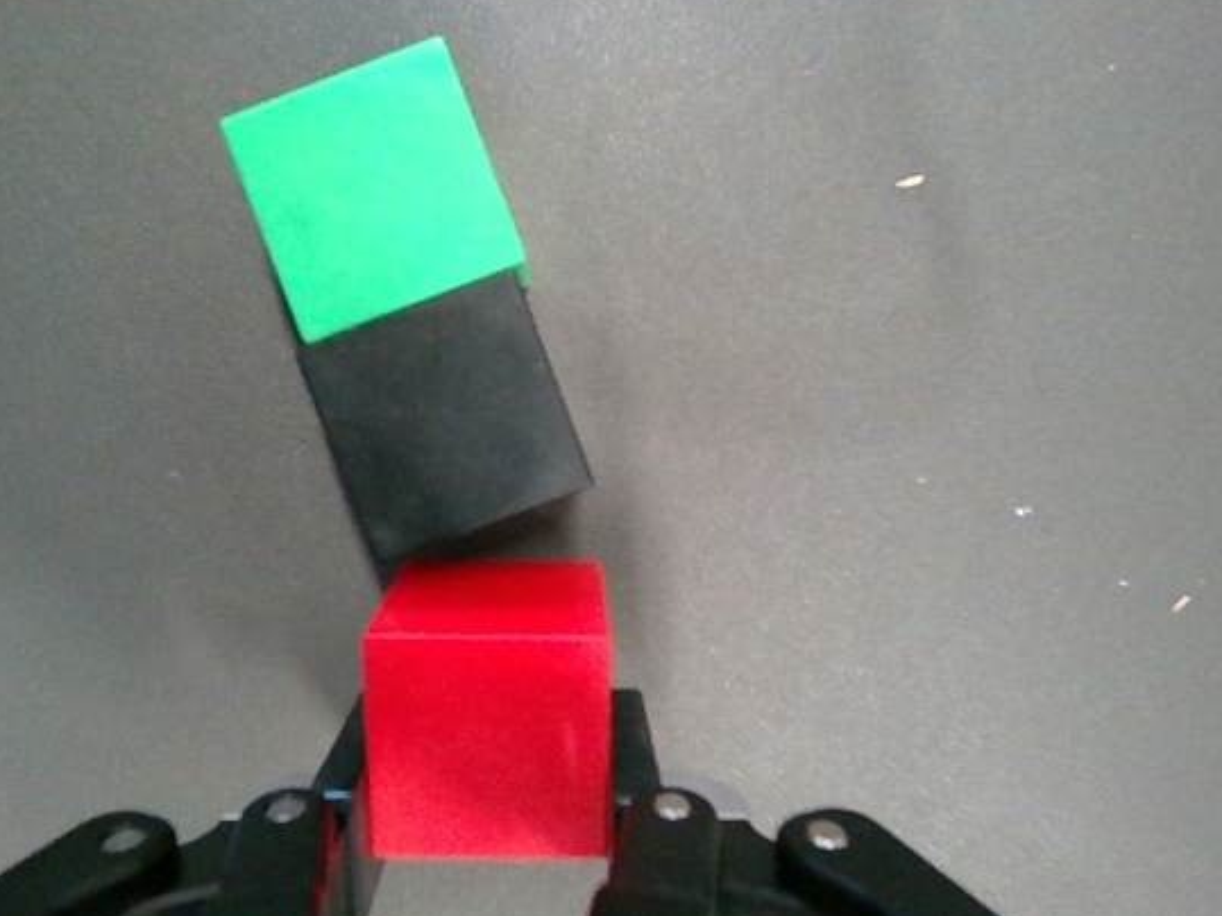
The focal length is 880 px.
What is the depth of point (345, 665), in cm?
17.0
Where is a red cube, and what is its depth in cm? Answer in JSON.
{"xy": [490, 654], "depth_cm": 12.7}
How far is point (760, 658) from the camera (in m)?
0.17
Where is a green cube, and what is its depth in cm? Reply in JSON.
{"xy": [368, 180], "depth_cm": 12.8}
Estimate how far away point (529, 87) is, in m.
0.16
